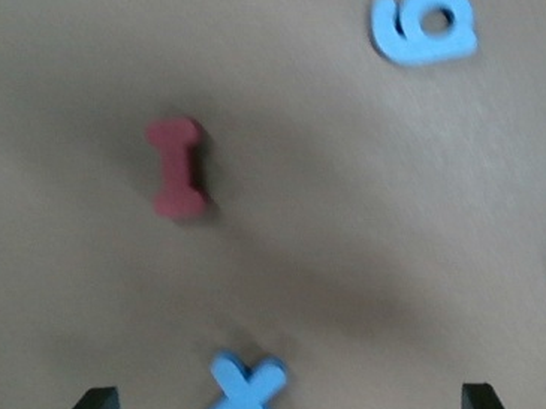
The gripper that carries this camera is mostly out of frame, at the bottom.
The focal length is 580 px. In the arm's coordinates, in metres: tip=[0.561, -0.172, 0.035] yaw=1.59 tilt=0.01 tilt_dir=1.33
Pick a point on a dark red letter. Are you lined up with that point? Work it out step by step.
Dark red letter: pixel (177, 167)
Going straight down, the gripper lands at: (298, 336)
Offset right in the picture: about -0.039 m
Offset up in the picture: about 0.062 m
Picture right, in the arm's axes = (cos(yaw), sin(yaw)) = (cos(1.59), sin(1.59)) = (-0.019, 1.000)
Picture up, in the arm's axes = (-sin(yaw), cos(yaw)) = (-1.000, -0.019)
Move = offset right * picture right + offset up * picture up = -0.039 * (-0.019, 1.000) + 0.062 * (-1.000, -0.019) = (-0.061, -0.040) m
Target = tip + move = (0.561, -0.172) + (-0.061, -0.040) = (0.500, -0.212) m
Length of the move = sqrt((-0.061)^2 + (-0.040)^2) = 0.073 m
Lined up (within 0.02 m)? 0.073 >= 0.02, so no
